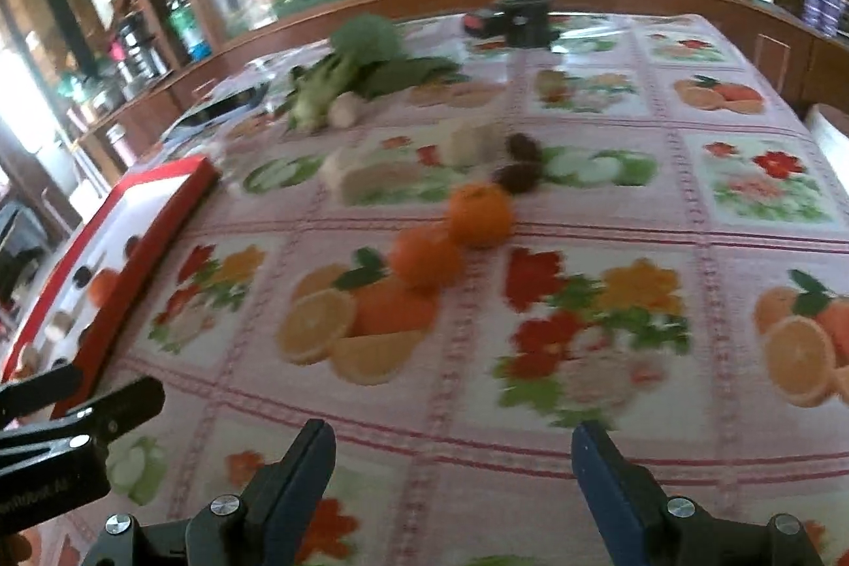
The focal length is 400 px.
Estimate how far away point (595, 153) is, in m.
0.240
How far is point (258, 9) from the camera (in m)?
0.979
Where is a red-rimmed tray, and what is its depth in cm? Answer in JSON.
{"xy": [159, 198], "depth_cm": 34.2}
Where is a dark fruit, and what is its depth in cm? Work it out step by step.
Location: (518, 177)
Edge pixels: (492, 178), (540, 178)
Span in the image = 540 - 492 = 48 px
Real span ≈ 2.8 cm
Distance = focal length · real span / span in the image = 400 · 2.8 / 48 = 23.3 cm
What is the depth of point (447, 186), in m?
0.245
